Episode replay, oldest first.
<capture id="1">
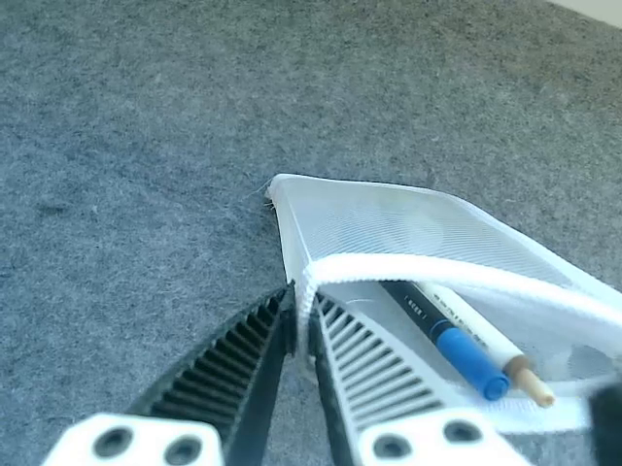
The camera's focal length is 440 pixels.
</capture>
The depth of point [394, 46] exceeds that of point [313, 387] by 8.1 cm.
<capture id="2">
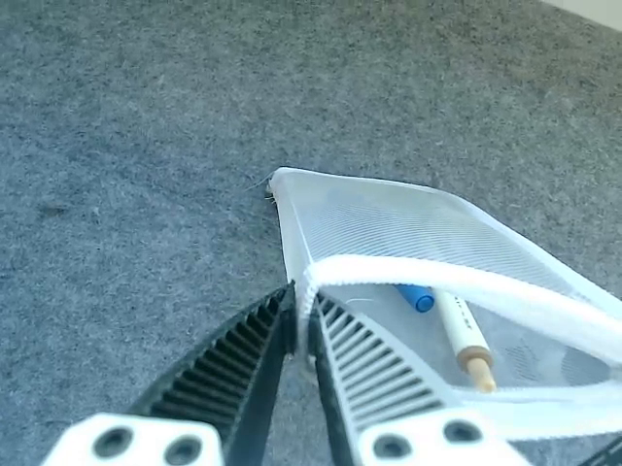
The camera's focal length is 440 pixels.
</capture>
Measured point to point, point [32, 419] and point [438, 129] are 33.1 cm apart.
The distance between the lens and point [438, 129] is 34.1 cm.
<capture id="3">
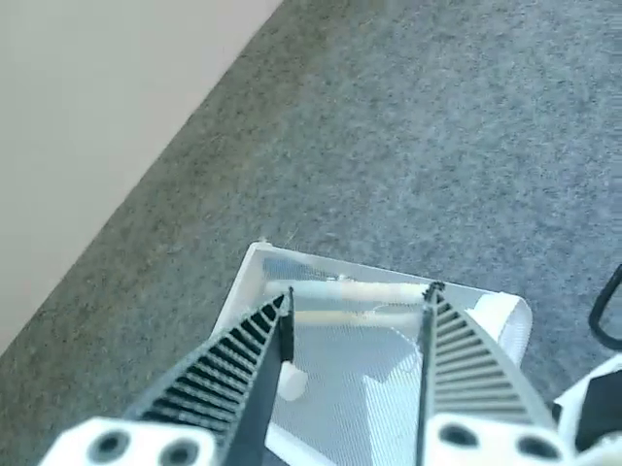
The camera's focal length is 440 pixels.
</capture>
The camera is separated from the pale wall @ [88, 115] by 42.6 cm.
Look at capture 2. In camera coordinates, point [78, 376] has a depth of 26.3 cm.
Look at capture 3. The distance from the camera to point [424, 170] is 35.1 cm.
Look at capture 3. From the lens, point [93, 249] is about 46.6 cm away.
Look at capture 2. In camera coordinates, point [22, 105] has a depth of 30.9 cm.
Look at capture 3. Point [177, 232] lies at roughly 43.0 cm from the camera.
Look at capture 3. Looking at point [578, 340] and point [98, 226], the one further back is point [98, 226].
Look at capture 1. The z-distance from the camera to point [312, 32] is 35.5 cm.
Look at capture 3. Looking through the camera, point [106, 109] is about 43.7 cm away.
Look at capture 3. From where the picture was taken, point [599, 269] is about 27.1 cm away.
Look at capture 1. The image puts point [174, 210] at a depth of 30.1 cm.
